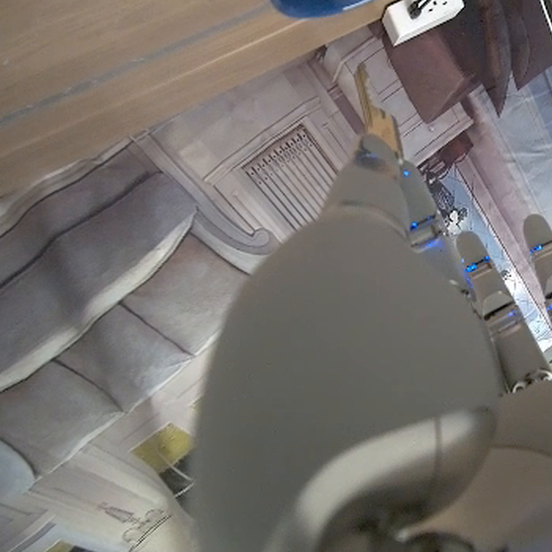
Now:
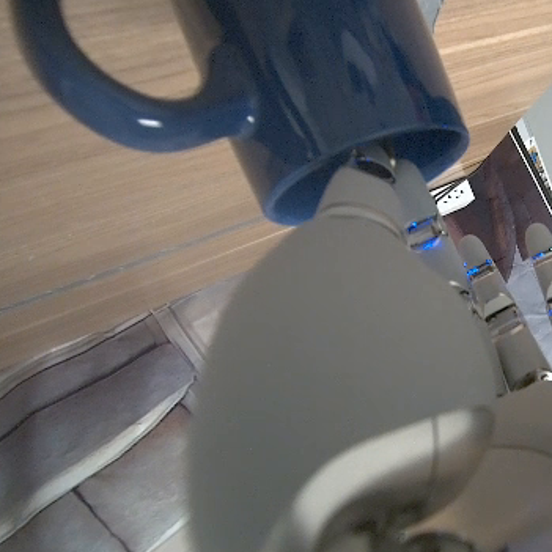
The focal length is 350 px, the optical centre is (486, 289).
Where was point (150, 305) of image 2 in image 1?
[129, 131]
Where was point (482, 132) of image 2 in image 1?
out of view
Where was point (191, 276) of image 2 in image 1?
[165, 96]
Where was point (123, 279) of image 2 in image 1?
[98, 95]
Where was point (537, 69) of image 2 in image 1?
out of view
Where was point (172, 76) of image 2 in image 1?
out of view
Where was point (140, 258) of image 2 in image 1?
[111, 70]
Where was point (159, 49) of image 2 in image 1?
out of view
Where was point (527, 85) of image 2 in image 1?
out of view
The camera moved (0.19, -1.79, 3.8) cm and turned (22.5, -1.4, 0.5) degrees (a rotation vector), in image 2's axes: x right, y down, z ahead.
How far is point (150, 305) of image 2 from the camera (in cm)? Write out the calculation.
Match in image 1: (129, 131)
Lens distortion: small, but non-square pixels can throw off triangulation
Estimated depth ~ 58.2 cm
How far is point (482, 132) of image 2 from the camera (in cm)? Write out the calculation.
Match in image 1: out of view, so can't triangulate
Estimated depth ~ 53.7 cm
